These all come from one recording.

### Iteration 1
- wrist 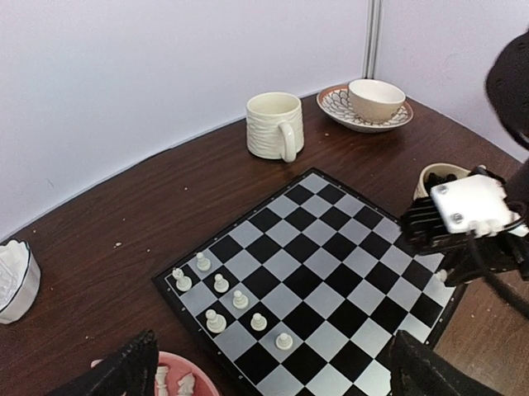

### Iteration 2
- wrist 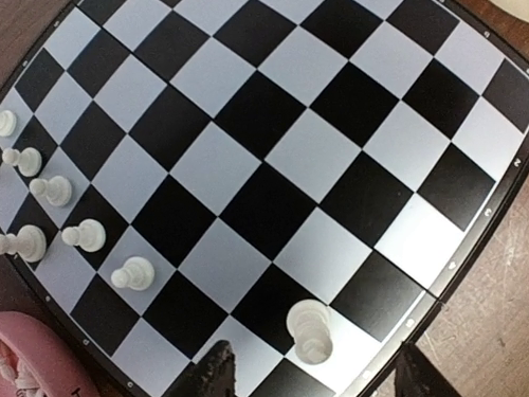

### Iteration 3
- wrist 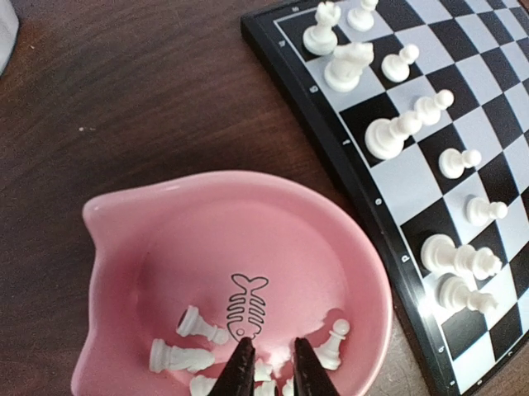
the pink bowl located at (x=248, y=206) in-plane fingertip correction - left: 1.3 centimeters and up: 3.4 centimeters
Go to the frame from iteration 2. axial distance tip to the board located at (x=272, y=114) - 9.6 centimeters
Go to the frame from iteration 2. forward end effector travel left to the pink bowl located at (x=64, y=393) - 0.6 centimeters
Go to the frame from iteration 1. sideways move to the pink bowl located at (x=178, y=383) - left: 9.1 centimeters
